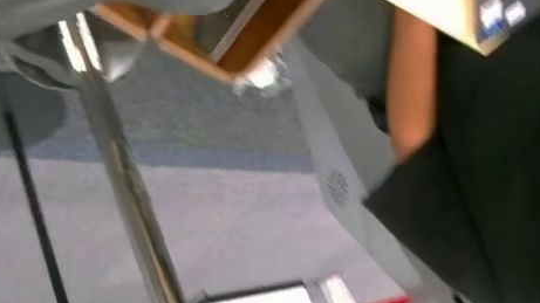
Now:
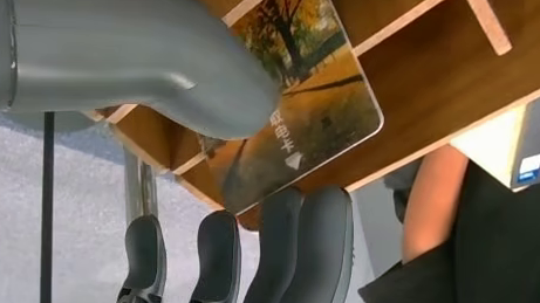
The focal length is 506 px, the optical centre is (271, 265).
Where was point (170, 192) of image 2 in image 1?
[151, 178]
